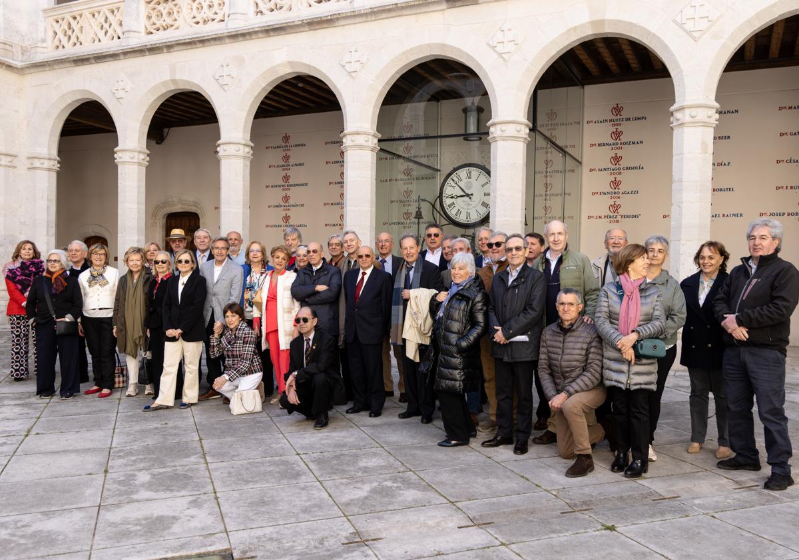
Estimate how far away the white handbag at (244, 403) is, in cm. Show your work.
Edge pixels: (229, 402), (262, 402)
Physical size: about 30.2 cm
Size in pixels = 262 - 229 = 33 px
Focal length: about 660 px
Distance = focal length * physical size / size in pixels = 660 * 30.2 / 33 = 604.0 cm
